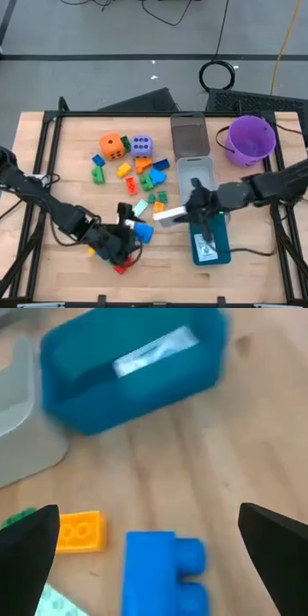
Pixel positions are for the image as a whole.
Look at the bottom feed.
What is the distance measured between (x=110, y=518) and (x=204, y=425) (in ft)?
0.430

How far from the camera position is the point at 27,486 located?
0.992ft

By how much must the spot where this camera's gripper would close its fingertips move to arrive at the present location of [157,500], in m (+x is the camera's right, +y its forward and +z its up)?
(0.006, 0.150, -0.016)

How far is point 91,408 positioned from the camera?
0.275 m

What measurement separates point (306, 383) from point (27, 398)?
0.329 m

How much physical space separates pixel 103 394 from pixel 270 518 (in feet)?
0.682

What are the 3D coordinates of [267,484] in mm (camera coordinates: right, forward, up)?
(94, 245, -19)

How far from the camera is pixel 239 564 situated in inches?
8.70

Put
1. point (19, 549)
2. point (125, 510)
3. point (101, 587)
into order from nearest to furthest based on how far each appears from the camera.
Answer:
point (19, 549), point (101, 587), point (125, 510)

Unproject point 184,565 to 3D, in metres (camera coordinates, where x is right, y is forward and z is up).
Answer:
(0.022, 0.207, -0.077)

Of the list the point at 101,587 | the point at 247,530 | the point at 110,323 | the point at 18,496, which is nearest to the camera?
the point at 247,530

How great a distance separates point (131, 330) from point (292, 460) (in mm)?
238

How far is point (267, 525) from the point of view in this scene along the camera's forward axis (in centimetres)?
9.2

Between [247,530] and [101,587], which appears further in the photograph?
[101,587]

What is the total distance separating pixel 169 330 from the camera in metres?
0.353

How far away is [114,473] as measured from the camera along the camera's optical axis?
0.284 m

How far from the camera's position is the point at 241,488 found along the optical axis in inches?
9.77

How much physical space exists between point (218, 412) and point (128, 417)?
9.4 centimetres

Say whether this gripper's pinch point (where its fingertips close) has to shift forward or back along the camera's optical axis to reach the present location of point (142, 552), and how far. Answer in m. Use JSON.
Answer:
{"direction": "forward", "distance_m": 0.100}

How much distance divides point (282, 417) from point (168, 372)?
11.3 centimetres

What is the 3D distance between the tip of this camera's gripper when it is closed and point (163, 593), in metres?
0.111

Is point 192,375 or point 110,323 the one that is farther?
point 110,323

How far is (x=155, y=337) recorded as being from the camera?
1.167 feet

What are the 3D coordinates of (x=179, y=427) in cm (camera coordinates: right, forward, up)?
(2.6, 29.1, 3.6)

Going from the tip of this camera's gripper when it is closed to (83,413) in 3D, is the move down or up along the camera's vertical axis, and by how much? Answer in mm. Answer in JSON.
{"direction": "up", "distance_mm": 70}

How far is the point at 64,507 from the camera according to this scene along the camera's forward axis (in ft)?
0.915
